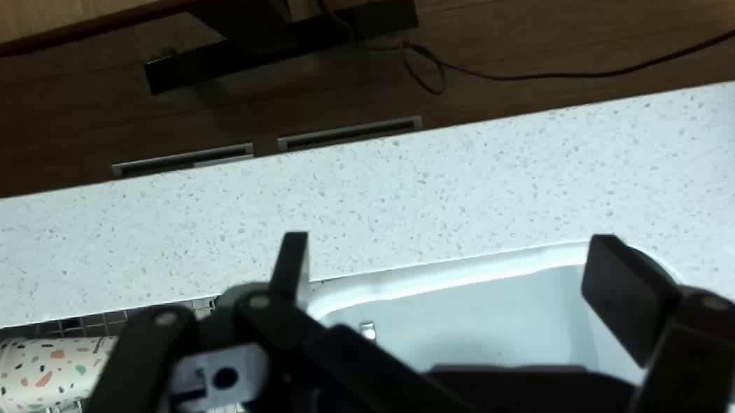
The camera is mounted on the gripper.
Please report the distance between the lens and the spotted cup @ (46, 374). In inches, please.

21.5 inches

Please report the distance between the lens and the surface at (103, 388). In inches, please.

3.5 inches

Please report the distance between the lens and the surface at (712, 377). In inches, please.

3.5 inches

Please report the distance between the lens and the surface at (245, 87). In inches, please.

49.1 inches

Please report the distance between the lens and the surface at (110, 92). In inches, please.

52.5 inches

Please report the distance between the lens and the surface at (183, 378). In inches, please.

3.8 inches

